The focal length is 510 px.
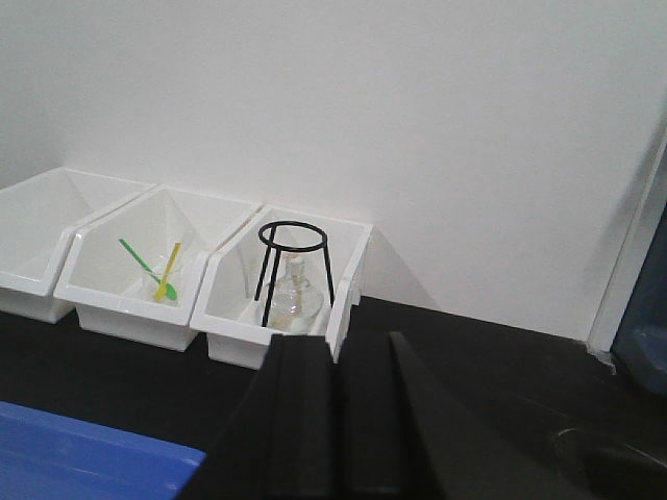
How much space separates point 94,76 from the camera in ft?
2.353

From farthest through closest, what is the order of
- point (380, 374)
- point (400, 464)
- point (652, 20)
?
point (652, 20) → point (380, 374) → point (400, 464)

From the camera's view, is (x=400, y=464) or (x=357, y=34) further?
(x=357, y=34)

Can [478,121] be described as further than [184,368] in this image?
Yes

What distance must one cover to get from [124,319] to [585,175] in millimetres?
566

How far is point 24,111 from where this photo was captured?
0.760 m

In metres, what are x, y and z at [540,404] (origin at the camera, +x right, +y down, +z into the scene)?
(0.227, 0.189, 0.580)

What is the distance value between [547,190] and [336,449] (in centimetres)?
63.8

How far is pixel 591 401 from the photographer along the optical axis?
23.42 inches

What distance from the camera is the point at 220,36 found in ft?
2.174

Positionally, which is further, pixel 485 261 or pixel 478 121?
pixel 485 261

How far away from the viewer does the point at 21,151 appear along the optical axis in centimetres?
78.5

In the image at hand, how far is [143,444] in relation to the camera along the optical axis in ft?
1.389

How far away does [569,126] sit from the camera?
24.43 inches

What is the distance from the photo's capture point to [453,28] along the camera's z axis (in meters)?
0.607

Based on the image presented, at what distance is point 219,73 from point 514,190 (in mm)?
409

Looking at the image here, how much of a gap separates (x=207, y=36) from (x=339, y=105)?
0.621 feet

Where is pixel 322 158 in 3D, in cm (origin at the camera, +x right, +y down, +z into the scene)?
(-1.7, -10.1, 69.4)

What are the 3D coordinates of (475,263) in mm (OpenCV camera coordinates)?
(190, 39, 705)

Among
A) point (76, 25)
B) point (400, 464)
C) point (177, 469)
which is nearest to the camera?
point (400, 464)

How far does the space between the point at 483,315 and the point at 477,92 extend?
0.305m

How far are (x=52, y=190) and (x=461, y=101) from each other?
577 millimetres

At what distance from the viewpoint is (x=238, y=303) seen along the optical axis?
2.114ft
